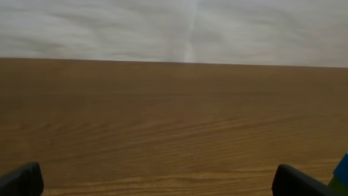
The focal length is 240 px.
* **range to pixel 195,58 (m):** 0.69
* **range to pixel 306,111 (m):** 0.56
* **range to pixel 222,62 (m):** 0.73
